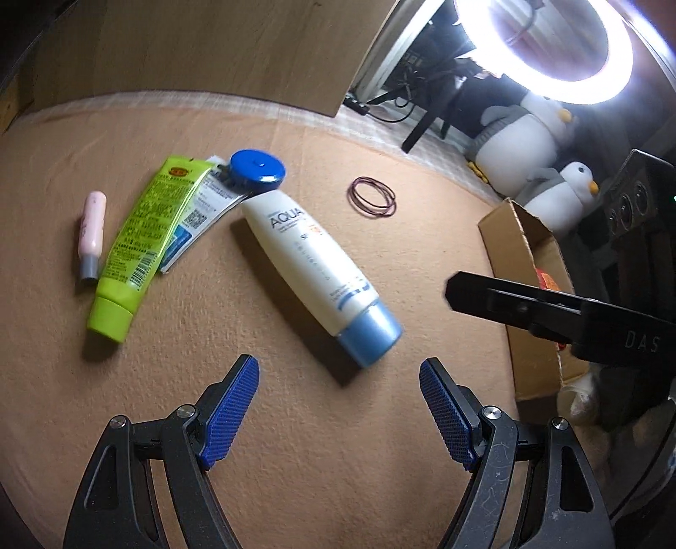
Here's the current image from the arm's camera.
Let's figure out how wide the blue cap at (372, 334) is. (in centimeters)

3.8cm

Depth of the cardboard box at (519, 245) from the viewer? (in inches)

10.1in

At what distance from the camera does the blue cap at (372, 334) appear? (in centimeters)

15.8cm

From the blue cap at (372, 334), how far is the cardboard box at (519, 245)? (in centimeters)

23.6cm

